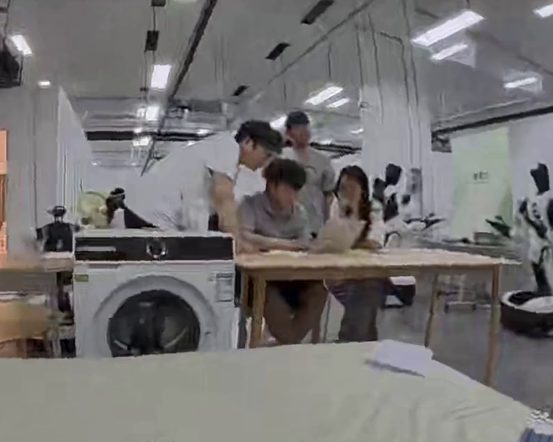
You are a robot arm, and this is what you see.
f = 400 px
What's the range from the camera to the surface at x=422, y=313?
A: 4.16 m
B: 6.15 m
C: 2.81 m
A
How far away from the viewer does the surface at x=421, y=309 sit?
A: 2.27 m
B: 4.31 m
B
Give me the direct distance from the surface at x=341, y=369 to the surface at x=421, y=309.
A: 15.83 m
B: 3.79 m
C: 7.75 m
B
